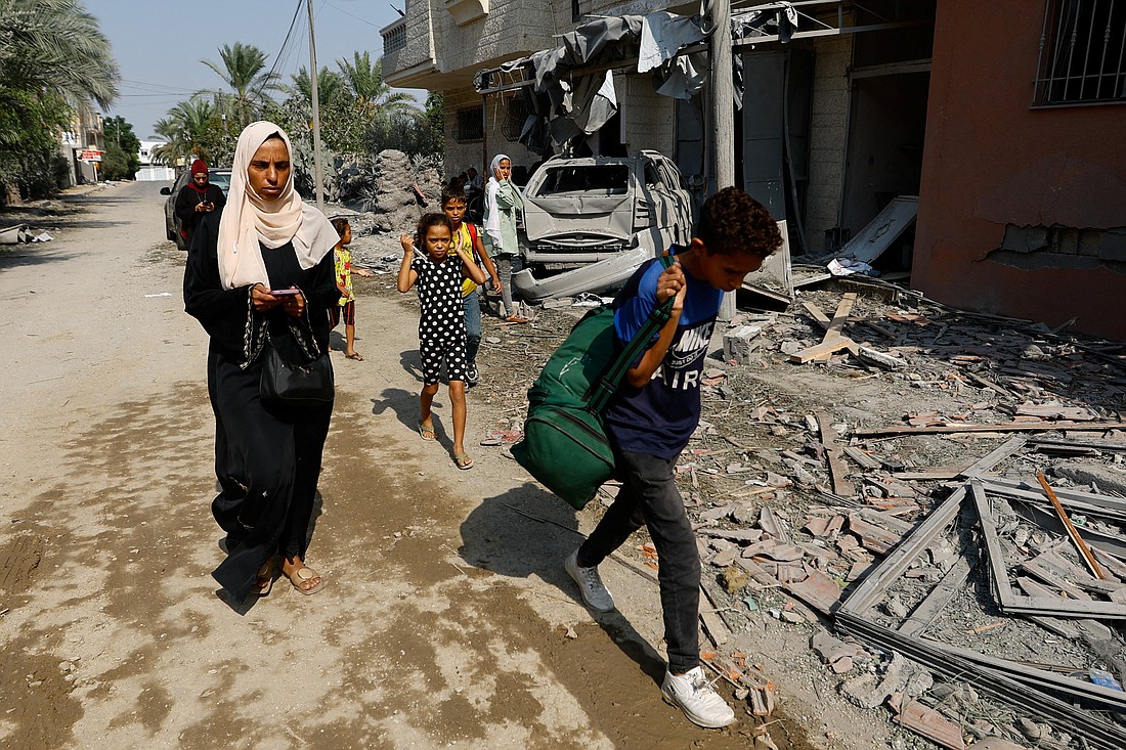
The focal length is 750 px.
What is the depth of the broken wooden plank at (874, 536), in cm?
392.8
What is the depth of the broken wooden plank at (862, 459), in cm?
490.2
